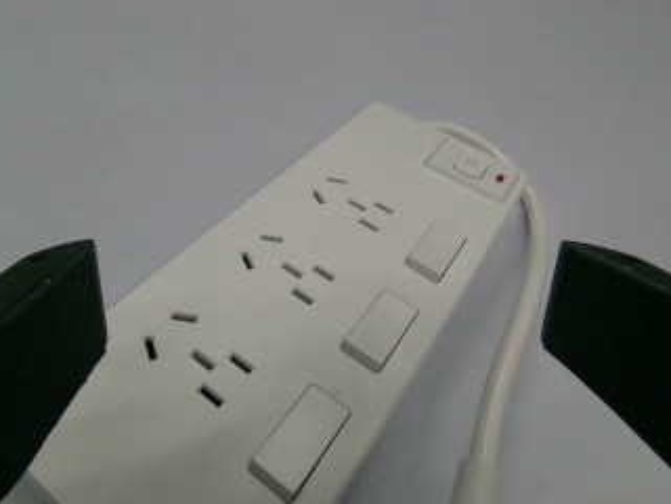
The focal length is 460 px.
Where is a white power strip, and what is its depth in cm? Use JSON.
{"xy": [273, 337], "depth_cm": 14.2}
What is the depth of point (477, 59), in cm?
33.1
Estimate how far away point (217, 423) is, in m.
0.123
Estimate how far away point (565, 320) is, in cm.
8.9
